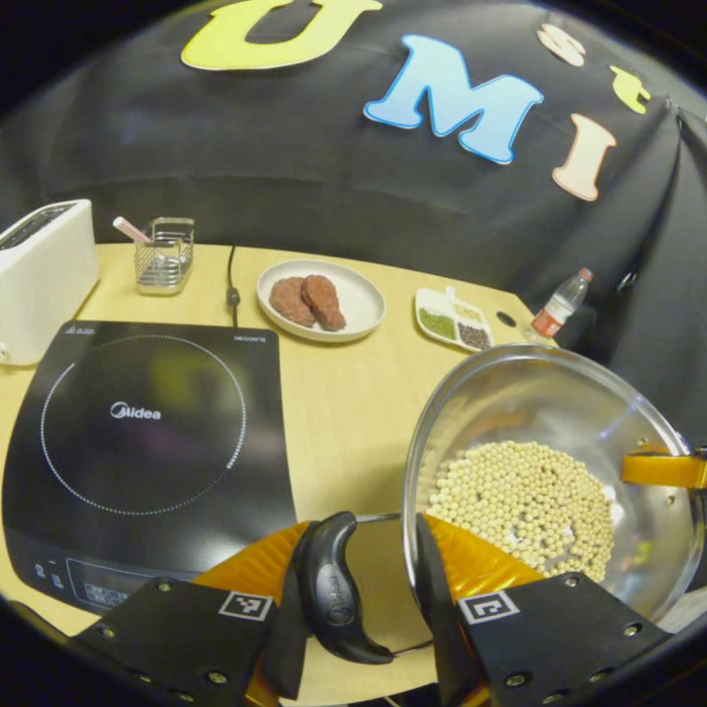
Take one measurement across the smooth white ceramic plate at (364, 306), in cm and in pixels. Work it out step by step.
Real size: about 22.2 cm
Opposite edges: (256, 285), (384, 316)
Apparent size = sqrt((384 - 256)^2 + (316 - 285)^2) = 132 px
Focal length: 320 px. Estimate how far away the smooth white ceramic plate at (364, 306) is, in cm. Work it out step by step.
Depth = focal length * real size / apparent size = 320 * 22.2 / 132 = 53.8 cm
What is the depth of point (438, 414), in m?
0.159
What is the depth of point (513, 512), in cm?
18.7
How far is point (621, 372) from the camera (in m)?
0.740
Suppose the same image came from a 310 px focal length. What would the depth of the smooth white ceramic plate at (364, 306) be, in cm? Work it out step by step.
Depth = focal length * real size / apparent size = 310 * 22.2 / 132 = 52.1 cm
